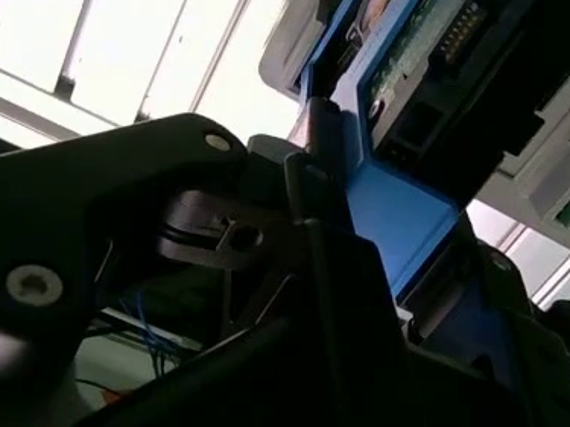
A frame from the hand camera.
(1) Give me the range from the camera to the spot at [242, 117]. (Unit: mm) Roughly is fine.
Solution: Approximately 297 millimetres.
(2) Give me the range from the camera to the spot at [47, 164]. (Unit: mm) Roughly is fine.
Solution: Approximately 89 millimetres.
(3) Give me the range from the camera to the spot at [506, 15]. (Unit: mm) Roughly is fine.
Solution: Approximately 103 millimetres.
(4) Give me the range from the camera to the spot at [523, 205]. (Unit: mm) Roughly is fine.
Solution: Approximately 296 millimetres.
